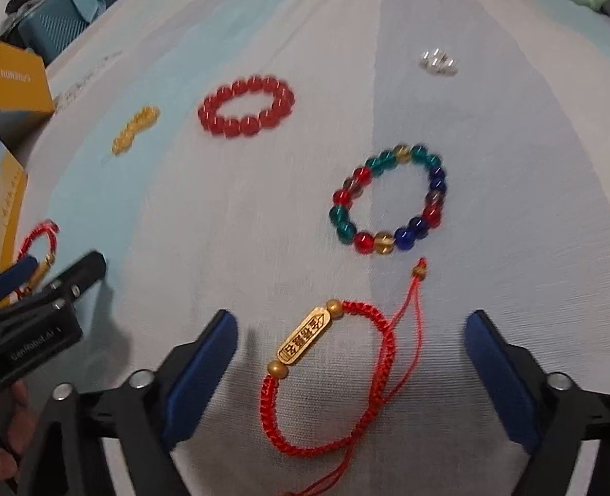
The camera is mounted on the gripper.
Who's farther from the camera here, the point at (142, 85) or the point at (572, 356)? Answer: the point at (142, 85)
quick q: the point at (170, 216) under 10 centimeters from the cam? Answer: no
please estimate depth for the point at (476, 399) Answer: 10.5 centimeters
How do the point at (196, 455) and the point at (471, 68) compare, which is closer to the camera? Answer: the point at (196, 455)
What's the depth of the point at (201, 210) in this frame? Answer: 18.0 centimeters
Checking: how far is the point at (142, 85) from the point at (572, 356)? Answer: 44.5 centimeters
